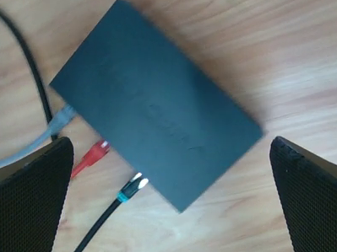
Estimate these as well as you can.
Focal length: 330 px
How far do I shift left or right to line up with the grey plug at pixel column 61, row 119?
101 mm left
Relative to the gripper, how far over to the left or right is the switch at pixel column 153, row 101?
16 mm left
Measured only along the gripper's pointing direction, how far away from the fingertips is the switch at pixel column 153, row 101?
~92 mm
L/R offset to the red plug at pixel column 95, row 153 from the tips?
69 mm left
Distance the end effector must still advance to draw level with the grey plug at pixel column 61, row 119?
~98 mm
